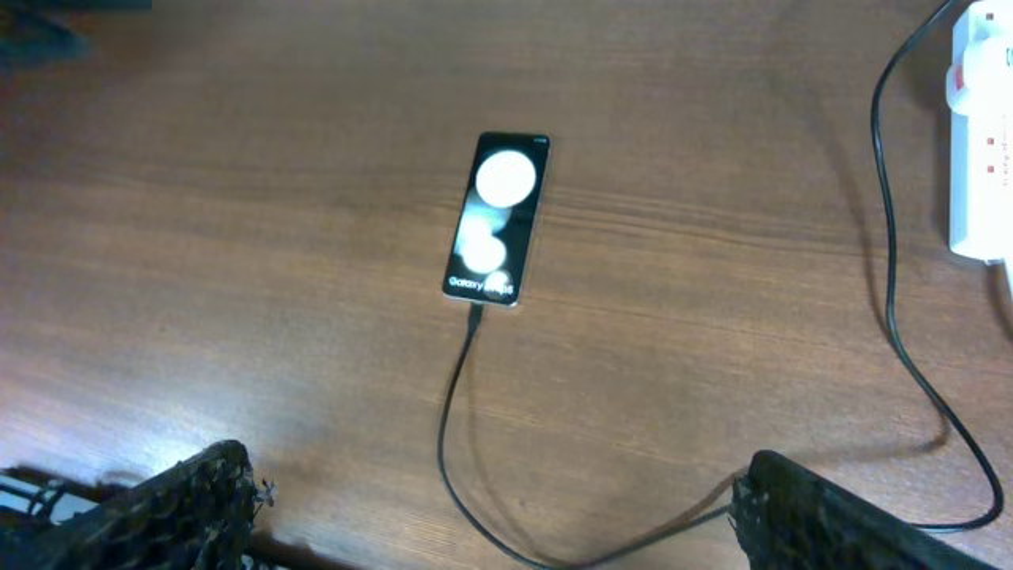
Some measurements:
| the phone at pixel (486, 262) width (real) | 2.7 in |
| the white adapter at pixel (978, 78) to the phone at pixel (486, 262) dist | 15.4 in |
